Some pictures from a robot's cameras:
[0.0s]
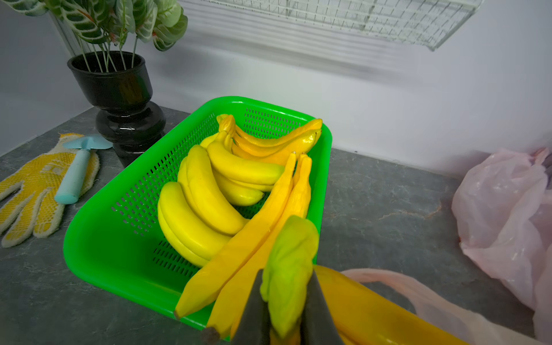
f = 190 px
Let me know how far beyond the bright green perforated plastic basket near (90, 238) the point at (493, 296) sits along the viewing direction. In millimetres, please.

About 109mm.

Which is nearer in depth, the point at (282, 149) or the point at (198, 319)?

The point at (198, 319).

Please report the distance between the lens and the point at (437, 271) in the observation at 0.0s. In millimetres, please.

About 327mm.

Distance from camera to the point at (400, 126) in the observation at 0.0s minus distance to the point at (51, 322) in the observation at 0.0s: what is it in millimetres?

About 263mm.

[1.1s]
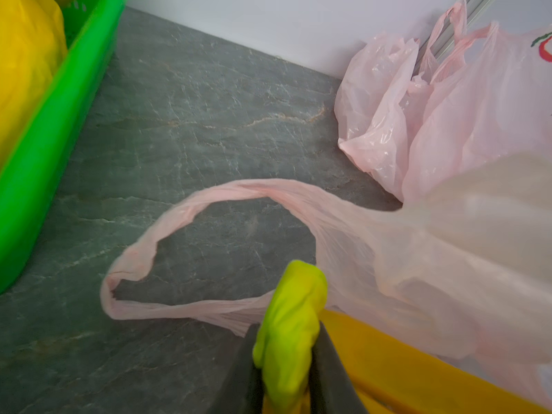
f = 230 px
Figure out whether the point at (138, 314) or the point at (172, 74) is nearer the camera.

The point at (138, 314).

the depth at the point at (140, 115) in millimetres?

About 258mm.

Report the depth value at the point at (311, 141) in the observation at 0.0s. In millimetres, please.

About 327mm.

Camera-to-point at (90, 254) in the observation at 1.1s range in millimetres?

About 181mm.

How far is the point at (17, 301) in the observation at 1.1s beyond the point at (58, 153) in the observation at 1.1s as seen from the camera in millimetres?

About 35mm.

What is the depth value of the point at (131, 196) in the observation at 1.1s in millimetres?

About 213mm.

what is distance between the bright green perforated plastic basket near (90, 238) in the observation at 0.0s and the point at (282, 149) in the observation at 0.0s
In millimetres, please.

About 272mm.

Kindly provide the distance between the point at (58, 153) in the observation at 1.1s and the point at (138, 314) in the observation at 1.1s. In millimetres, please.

About 115mm.

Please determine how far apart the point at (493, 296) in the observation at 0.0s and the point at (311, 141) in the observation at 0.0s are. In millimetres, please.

About 375mm.

